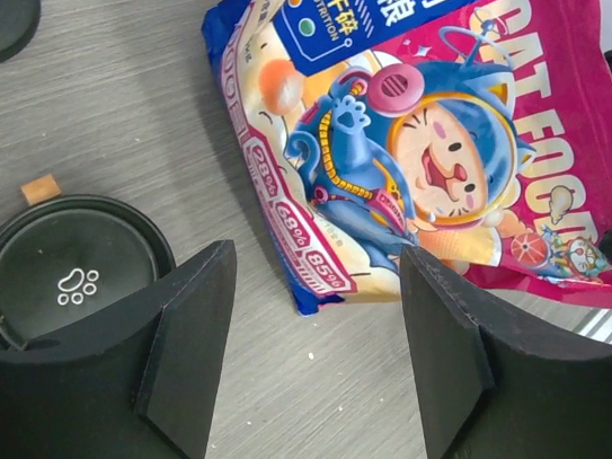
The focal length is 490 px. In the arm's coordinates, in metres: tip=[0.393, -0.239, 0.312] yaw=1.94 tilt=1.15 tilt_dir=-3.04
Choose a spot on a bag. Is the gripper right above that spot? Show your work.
Bag: at (409, 64)
Spot straight below the gripper: (140, 276)
Gap right in the image ≈ 0.103 m
Gap up in the image ≈ 0.117 m
Image right, in the arm's axes = (cos(yaw), sin(yaw)) = (cos(1.94), sin(1.94)) = (-0.361, 0.933)
Image up, in the arm's axes = (-sin(yaw), cos(yaw)) = (-0.933, -0.361)
Move = gap right × image right + gap up × image up = 0.103 × (-0.361, 0.933) + 0.117 × (-0.933, -0.361) = (-0.146, 0.054) m
Target = tip + move = (0.393, -0.239) + (-0.146, 0.054) = (0.247, -0.185) m
Length of the move = √((-0.146)² + 0.054²) = 0.156 m
Lined up (within 0.02 m)? 0.156 ≥ 0.02, so no
